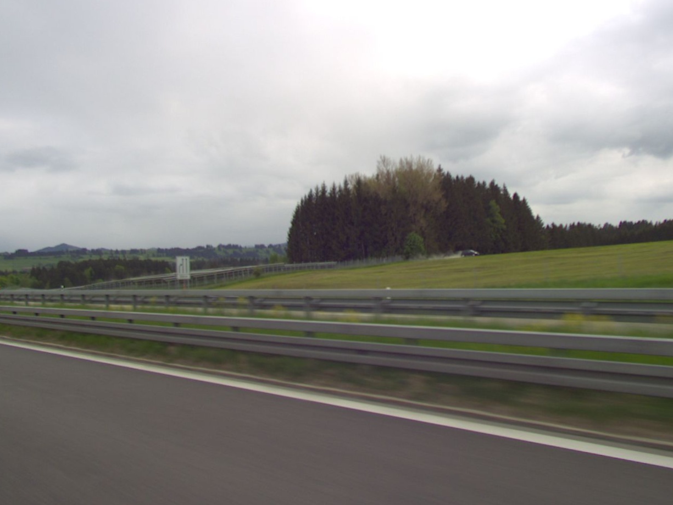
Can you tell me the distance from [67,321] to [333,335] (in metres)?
8.46

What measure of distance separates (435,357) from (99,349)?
8.72m

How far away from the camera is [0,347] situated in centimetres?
1439

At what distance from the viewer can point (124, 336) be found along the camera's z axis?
40.3 ft

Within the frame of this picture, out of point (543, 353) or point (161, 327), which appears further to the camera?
point (161, 327)

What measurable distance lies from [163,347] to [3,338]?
8.57 meters

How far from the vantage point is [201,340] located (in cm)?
1034

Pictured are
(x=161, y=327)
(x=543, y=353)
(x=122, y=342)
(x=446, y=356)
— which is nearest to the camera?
(x=543, y=353)

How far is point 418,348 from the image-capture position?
704 centimetres

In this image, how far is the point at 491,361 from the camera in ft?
21.0

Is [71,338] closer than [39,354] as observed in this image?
No

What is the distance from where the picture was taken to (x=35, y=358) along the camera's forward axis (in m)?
11.7

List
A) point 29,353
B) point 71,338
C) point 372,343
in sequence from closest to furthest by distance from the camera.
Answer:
point 372,343
point 29,353
point 71,338

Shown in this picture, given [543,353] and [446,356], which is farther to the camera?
[446,356]

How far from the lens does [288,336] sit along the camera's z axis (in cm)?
874

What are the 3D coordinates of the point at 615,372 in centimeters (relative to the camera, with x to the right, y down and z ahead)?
(287, 120, 555)

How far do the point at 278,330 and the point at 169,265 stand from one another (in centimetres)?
4077

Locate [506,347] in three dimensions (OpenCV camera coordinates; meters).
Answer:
(2.41, 1.30, 7.67)

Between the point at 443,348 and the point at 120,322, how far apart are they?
9.16 m

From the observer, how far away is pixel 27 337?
51.5 feet

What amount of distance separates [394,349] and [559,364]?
218cm

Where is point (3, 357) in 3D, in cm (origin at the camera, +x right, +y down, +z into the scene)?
(-729, 224, 1199)

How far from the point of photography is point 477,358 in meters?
6.51
